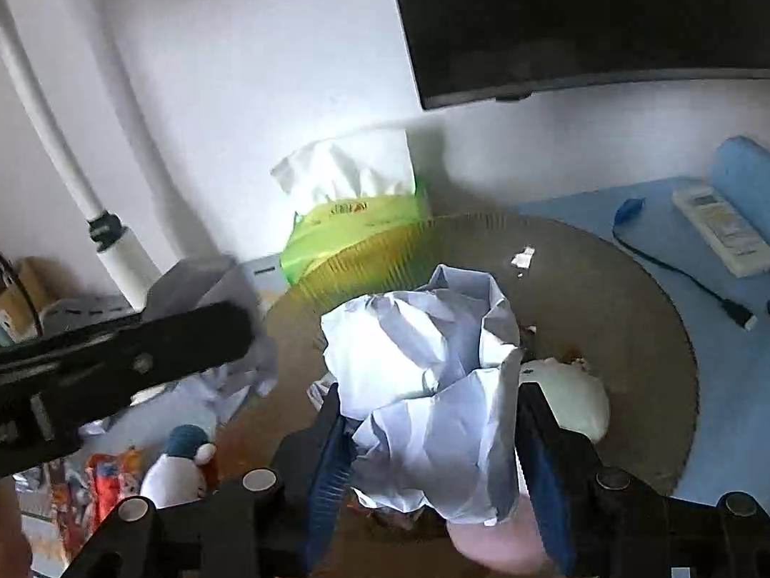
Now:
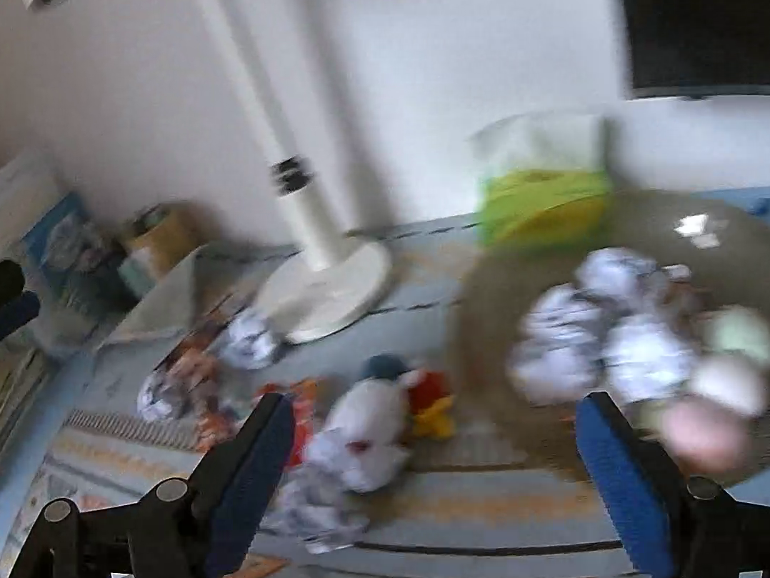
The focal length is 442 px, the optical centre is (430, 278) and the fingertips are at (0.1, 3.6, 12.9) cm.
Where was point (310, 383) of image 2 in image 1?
[132, 452]
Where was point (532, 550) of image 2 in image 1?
out of view
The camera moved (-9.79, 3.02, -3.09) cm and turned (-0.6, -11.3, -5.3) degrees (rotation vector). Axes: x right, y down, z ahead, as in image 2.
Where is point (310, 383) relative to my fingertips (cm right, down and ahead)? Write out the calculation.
In image 1: (132, 452)
Lens distortion: too large to triangulate
Estimated depth: about 35.4 cm
Right of the camera: about -10.1 cm
Down from the camera: about 8.8 cm
Offset = (right, down, depth) - fingertips = (-10.1, 8.8, 35.4) - (0.1, 3.6, 12.9) = (-10.2, 5.2, 22.5) cm
Between the fingers? no
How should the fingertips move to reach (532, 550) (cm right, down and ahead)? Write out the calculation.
In image 1: out of view, so can't triangulate
Estimated depth: about 22.2 cm
Right of the camera: about 6.1 cm
Down from the camera: about 16.2 cm
Offset = (right, down, depth) - fingertips = (6.1, 16.2, 22.2) - (0.1, 3.6, 12.9) = (6.0, 12.6, 9.3) cm
Between the fingers? no
